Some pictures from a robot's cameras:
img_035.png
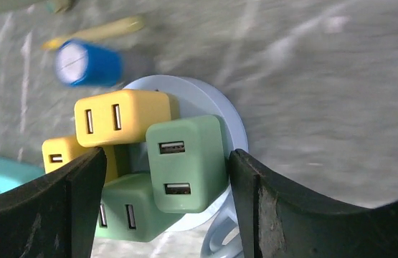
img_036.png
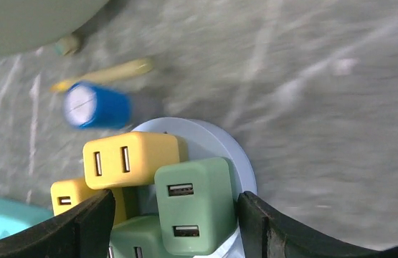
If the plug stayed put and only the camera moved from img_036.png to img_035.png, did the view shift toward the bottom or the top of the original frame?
the bottom

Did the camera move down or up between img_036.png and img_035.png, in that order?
down

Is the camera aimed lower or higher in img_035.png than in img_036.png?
lower

